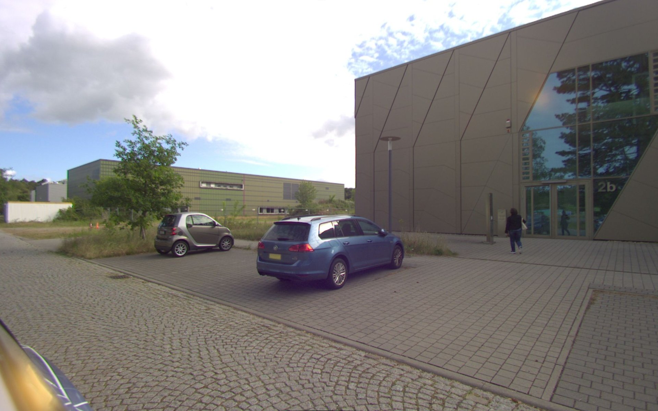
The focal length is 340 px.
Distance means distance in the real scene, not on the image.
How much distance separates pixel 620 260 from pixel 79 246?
18.8 meters

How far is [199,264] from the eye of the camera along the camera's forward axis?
10686mm

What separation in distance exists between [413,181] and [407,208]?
63.2 inches

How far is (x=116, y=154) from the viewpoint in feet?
50.7

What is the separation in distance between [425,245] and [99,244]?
45.2 feet

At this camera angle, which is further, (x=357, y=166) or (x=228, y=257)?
(x=357, y=166)

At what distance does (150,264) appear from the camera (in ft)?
35.8

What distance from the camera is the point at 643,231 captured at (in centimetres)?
1337

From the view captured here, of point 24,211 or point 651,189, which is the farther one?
point 24,211

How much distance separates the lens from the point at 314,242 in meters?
6.51

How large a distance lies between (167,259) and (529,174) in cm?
1604

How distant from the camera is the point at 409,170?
20.1m

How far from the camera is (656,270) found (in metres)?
8.22

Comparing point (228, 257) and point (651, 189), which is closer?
point (228, 257)

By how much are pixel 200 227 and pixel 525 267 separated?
10642 mm

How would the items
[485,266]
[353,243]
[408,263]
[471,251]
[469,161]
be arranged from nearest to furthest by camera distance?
[353,243] < [485,266] < [408,263] < [471,251] < [469,161]

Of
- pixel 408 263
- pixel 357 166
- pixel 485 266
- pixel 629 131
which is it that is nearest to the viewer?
pixel 485 266

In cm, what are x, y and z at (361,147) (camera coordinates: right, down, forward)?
(243, -364, 2245)

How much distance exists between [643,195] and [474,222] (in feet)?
21.3

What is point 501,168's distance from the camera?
55.0ft

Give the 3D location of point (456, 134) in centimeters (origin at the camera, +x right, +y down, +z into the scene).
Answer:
(710, -365, 1827)

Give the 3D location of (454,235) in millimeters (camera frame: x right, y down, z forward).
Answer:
(6805, 1589, 17797)

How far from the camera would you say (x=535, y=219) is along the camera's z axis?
52.1ft
